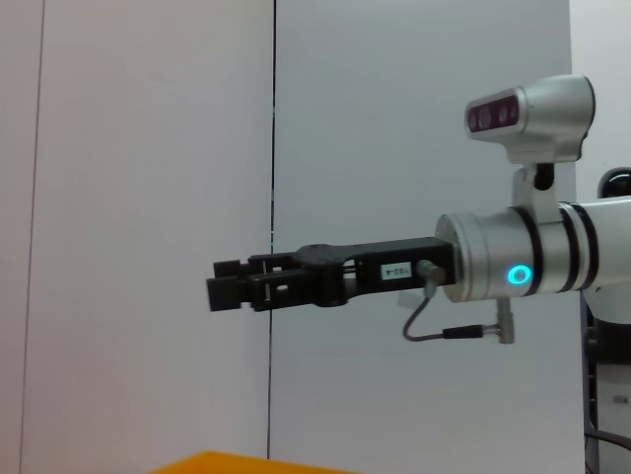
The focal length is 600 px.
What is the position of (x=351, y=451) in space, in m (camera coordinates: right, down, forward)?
(0.057, 0.282, 0.803)

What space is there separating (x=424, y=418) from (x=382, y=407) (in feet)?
0.18

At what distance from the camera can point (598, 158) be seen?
8.180 feet

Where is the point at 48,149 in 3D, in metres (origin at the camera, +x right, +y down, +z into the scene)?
(-0.221, -0.076, 0.514)

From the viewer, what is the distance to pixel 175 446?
0.66 m

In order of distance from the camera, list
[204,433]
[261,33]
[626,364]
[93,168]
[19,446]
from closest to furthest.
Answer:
[19,446], [93,168], [204,433], [261,33], [626,364]

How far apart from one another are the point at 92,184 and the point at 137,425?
0.24m

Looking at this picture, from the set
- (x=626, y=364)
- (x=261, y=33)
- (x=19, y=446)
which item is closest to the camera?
(x=19, y=446)

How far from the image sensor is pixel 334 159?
0.84 meters

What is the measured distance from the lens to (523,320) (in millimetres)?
737

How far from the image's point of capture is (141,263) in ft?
2.01

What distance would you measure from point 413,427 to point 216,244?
344mm

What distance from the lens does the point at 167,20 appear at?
2.218 feet

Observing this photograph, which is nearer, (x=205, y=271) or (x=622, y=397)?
(x=205, y=271)

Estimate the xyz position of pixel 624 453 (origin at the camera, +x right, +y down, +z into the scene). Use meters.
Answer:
(1.167, 0.793, 2.237)

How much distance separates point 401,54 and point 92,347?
0.55 metres

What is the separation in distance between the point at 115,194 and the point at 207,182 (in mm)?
160

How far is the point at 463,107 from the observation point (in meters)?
0.78

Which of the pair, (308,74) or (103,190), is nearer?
(103,190)

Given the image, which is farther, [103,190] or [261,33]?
[261,33]

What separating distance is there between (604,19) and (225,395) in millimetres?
2473

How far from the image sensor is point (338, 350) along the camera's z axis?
0.82 metres

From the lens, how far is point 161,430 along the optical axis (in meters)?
0.64
